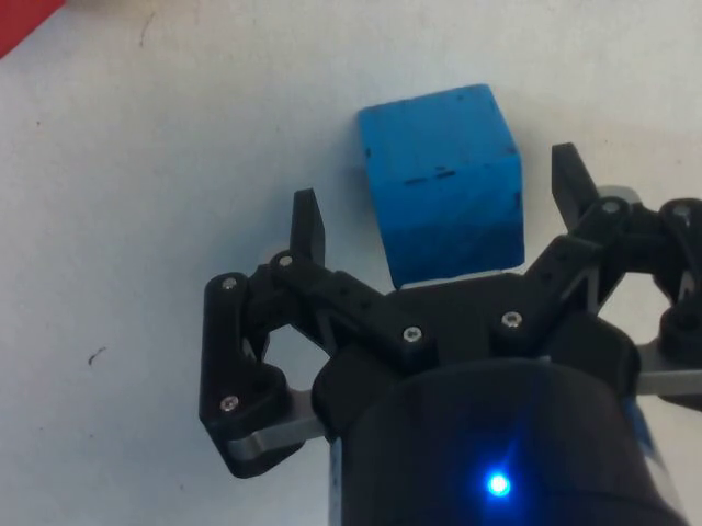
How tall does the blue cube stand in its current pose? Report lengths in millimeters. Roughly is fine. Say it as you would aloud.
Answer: Fifty-two millimetres
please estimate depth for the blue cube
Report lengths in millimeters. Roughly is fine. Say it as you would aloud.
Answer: Two hundred thirteen millimetres
